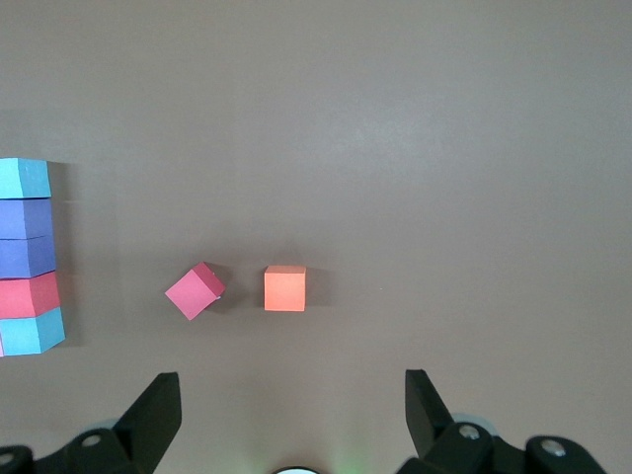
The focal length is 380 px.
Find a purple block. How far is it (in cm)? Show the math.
Location: (25, 217)
Endpoints: (25, 200), (26, 238)
Span in the image = √((26 − 25)² + (238 − 200)²) = 38 px
Actual span ≈ 5.9 cm
Distance from the camera = focal length × actual span ÷ span in the image = 380 × 5.9 ÷ 38 = 59.0 cm
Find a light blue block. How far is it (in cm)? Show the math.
Location: (23, 175)
Endpoints: (25, 159), (25, 197)
Span in the image = 197 − 159 = 38 px
Actual span ≈ 5.8 cm
Distance from the camera = focal length × actual span ÷ span in the image = 380 × 5.8 ÷ 38 = 58.0 cm
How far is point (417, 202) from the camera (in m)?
0.626
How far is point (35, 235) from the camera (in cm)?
59.6
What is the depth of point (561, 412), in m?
0.678
